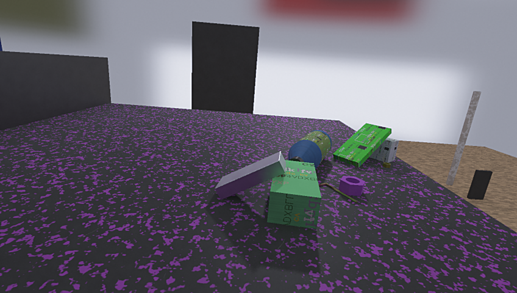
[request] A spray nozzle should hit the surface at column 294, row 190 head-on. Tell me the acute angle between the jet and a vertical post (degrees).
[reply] 0°.
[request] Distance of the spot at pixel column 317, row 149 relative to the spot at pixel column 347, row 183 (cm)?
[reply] 9 centimeters.
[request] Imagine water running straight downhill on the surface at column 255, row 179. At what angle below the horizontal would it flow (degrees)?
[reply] 90°.
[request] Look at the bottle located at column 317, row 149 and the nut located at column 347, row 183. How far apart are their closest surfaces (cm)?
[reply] 5 centimeters.
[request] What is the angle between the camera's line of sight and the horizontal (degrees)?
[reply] 16°.
